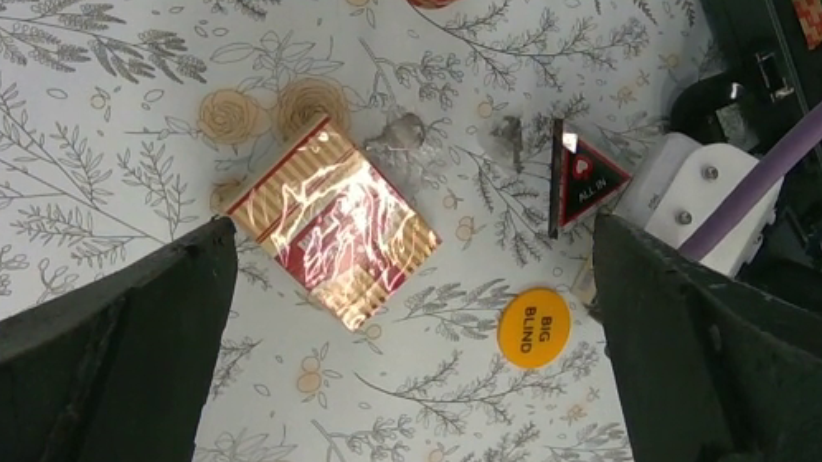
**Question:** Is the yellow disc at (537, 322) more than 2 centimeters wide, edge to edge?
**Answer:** Yes.

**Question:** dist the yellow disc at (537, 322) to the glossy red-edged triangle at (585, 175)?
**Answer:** 9.2 centimeters.

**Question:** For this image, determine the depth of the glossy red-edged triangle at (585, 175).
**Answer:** 38.1 centimeters.

